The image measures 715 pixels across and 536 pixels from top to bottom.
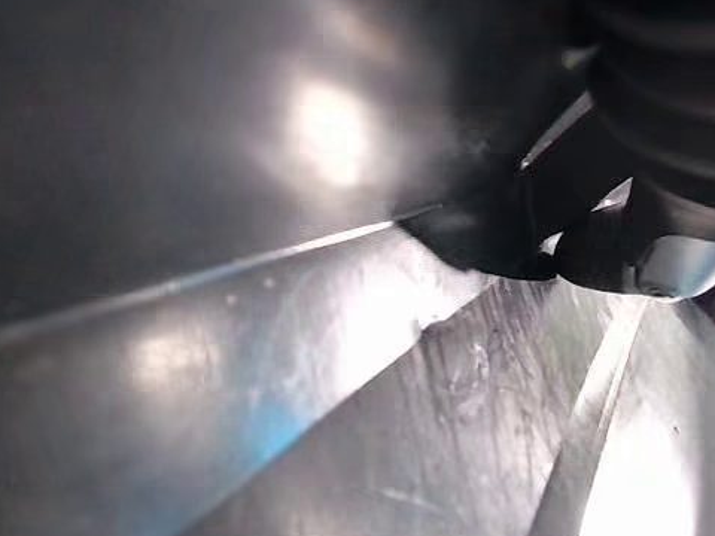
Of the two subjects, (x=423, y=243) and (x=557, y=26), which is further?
(x=423, y=243)

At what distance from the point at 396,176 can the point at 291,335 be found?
0.030 meters

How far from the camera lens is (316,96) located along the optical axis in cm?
5.4

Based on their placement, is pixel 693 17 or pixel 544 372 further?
pixel 544 372

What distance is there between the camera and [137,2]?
0.129 ft

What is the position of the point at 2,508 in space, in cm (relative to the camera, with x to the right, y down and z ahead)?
(-3.0, 2.0, 4.1)

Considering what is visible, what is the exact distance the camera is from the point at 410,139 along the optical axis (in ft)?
0.218

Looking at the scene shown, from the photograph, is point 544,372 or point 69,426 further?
point 544,372

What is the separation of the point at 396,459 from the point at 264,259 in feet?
0.113

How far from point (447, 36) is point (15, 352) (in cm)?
5.7

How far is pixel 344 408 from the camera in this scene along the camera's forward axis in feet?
0.204

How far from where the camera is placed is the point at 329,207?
2.74 inches

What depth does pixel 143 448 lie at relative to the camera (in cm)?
4.8

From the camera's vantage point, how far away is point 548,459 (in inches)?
2.97

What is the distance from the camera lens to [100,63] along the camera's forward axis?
4.1 centimetres

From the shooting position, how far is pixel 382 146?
6.6cm

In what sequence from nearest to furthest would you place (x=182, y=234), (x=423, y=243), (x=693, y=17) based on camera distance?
1. (x=693, y=17)
2. (x=182, y=234)
3. (x=423, y=243)

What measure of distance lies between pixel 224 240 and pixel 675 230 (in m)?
0.062

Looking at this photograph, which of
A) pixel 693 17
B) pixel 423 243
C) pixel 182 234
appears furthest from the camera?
pixel 423 243

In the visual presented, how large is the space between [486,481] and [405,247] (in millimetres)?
41

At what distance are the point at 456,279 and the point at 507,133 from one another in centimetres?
2.8

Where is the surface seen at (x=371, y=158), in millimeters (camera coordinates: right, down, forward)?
(2, -16, 66)

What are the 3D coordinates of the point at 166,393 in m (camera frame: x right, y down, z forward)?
(-0.021, 0.014, 0.052)
